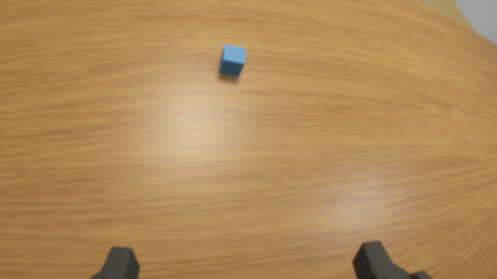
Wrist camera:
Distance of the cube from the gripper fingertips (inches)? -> 11in.
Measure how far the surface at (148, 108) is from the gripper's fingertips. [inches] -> 10in.
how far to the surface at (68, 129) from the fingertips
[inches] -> 10in.
